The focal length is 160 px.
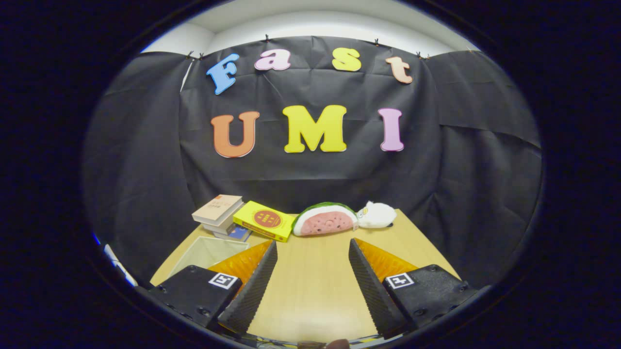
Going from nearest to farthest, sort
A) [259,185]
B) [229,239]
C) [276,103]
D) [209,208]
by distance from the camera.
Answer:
[229,239], [209,208], [276,103], [259,185]

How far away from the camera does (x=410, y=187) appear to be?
938mm

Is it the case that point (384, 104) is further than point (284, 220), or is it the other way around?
point (384, 104)

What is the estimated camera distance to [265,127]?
828mm

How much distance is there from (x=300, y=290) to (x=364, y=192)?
74.4cm

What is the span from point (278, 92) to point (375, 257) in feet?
3.17

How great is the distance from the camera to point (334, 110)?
2.667ft

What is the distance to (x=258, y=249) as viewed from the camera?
121 millimetres

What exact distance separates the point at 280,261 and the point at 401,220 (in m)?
0.62

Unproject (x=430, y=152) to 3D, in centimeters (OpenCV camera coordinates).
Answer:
(79.7, -20.0, 85.5)

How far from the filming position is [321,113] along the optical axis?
0.82 m

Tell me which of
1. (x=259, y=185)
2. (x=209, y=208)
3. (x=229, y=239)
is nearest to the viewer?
(x=229, y=239)

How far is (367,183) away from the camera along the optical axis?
92.9 cm

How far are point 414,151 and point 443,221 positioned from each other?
24.12 inches

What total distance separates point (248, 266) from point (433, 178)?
1210 millimetres

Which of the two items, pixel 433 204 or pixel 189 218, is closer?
pixel 189 218

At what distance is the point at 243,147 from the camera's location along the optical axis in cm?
84.6

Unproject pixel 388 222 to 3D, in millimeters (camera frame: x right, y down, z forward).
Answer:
(342, 240, 648)

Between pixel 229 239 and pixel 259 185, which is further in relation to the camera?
pixel 259 185

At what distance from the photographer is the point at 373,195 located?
3.120 ft

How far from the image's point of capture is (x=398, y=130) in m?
0.84

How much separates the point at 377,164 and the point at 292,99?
670 mm

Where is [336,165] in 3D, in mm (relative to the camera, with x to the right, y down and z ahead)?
(125, -83, 894)
